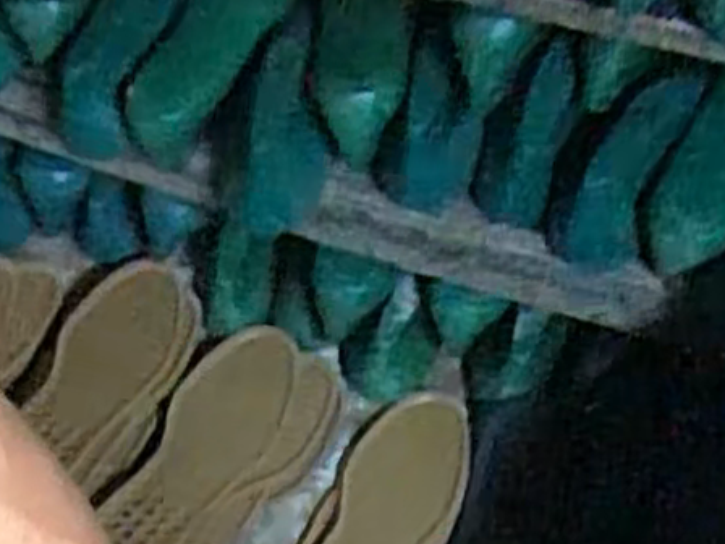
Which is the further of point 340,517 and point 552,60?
point 340,517

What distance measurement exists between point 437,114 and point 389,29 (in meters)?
0.075

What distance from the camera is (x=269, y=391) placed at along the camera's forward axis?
1.030 m

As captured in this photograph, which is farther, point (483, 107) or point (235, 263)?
point (235, 263)

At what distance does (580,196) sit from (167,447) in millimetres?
400

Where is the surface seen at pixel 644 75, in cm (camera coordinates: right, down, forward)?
(18.8, -13.1, 82.6)

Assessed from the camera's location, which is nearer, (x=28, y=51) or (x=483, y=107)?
(x=483, y=107)

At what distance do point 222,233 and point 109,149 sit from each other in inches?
4.76

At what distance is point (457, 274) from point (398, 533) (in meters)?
0.214

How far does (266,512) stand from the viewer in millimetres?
997

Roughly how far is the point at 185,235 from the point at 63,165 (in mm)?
128

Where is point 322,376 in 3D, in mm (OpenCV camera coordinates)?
(-35, 92, 1044)

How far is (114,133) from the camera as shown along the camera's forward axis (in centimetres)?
100.8

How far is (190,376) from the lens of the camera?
1023 mm

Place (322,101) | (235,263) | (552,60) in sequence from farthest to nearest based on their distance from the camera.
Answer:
1. (235,263)
2. (322,101)
3. (552,60)

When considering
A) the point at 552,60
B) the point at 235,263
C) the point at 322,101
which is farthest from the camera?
the point at 235,263

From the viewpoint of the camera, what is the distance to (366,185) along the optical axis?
3.165 feet

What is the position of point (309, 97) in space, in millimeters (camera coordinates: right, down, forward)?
(-41, -134, 935)

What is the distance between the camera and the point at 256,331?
1.051m

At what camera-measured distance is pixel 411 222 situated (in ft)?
3.163

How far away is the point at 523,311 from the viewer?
95.7cm

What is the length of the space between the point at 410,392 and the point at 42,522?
0.735m

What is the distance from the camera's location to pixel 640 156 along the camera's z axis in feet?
2.837
